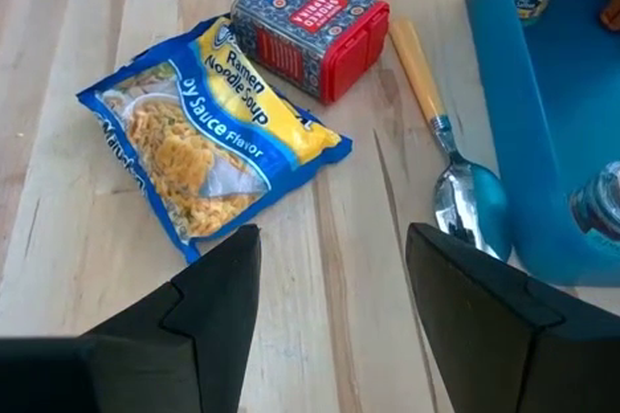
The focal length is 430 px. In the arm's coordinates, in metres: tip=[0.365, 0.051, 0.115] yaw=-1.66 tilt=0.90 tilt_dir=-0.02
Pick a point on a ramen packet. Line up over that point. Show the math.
Ramen packet: pixel (206, 131)
Spot straight below the gripper: (346, 340)
Error right in the picture ≈ -0.072 m
Error up in the picture ≈ 0.104 m
Picture right, in the arm's axes = (cos(yaw), sin(yaw)) = (cos(-1.66), sin(-1.66)) = (-0.089, -0.996)
Picture up, in the arm's axes = (-sin(yaw), cos(yaw)) = (0.996, -0.089)
Move = error right · picture right + error up · picture up = -0.072 · (-0.089, -0.996) + 0.104 · (0.996, -0.089) = (0.110, 0.062) m
New position = tip + move = (0.365, 0.051) + (0.110, 0.062) = (0.475, 0.113) m
Distance to move = √(0.110² + 0.062²) = 0.126 m
Lined up already (within 0.02 m)? 0.126 ≥ 0.02, so no
